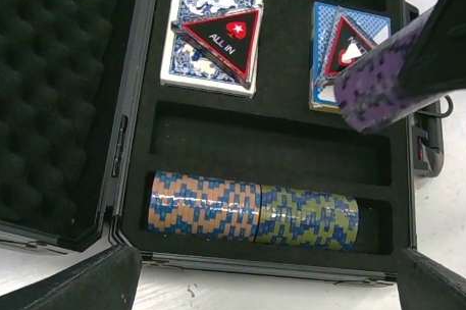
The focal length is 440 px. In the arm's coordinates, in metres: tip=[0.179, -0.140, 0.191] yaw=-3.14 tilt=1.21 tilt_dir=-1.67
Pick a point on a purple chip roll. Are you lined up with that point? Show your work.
Purple chip roll: at (374, 103)
Spot straight below the gripper: (208, 303)
Offset right in the image ≈ 0.064 m
Offset up in the image ≈ 0.092 m
Image right, in the arm's axes = (cos(yaw), sin(yaw)) = (cos(-3.14), sin(-3.14)) = (-1.000, -0.002)
Image up, in the arm's axes = (-sin(yaw), cos(yaw)) = (0.002, -1.000)
Move = offset right × image right + offset up × image up = 0.064 × (-1.000, -0.002) + 0.092 × (0.002, -1.000) = (-0.064, -0.092) m
Goal = tip + move = (0.179, -0.140) + (-0.064, -0.092) = (0.115, -0.232) m
Length of the move = √((-0.064)² + (-0.092)²) = 0.112 m
Lined up (within 0.02 m)? 0.112 ≥ 0.02, so no
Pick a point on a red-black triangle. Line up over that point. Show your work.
Red-black triangle: at (351, 42)
Spot straight below the gripper: (208, 303)
Offset right in the image ≈ 0.087 m
Offset up in the image ≈ 0.190 m
Image right, in the arm's axes = (cos(yaw), sin(yaw)) = (cos(-3.14), sin(-3.14)) = (-1.000, -0.002)
Image up, in the arm's axes = (-sin(yaw), cos(yaw)) = (0.002, -1.000)
Move = offset right × image right + offset up × image up = 0.087 × (-1.000, -0.002) + 0.190 × (0.002, -1.000) = (-0.087, -0.190) m
Goal = tip + move = (0.179, -0.140) + (-0.087, -0.190) = (0.092, -0.330) m
Length of the move = √((-0.087)² + (-0.190)²) = 0.209 m
Already lined up (within 0.02 m)? 0.209 ≥ 0.02, so no
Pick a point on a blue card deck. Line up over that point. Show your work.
Blue card deck: at (371, 24)
Spot straight below the gripper: (208, 303)
Offset right in the image ≈ 0.109 m
Offset up in the image ≈ 0.217 m
Image right, in the arm's axes = (cos(yaw), sin(yaw)) = (cos(-3.14), sin(-3.14)) = (-1.000, -0.002)
Image up, in the arm's axes = (-sin(yaw), cos(yaw)) = (0.002, -1.000)
Move = offset right × image right + offset up × image up = 0.109 × (-1.000, -0.002) + 0.217 × (0.002, -1.000) = (-0.109, -0.217) m
Goal = tip + move = (0.179, -0.140) + (-0.109, -0.217) = (0.070, -0.357) m
Length of the move = √((-0.109)² + (-0.217)²) = 0.243 m
Already lined up (within 0.02 m)? 0.243 ≥ 0.02, so no
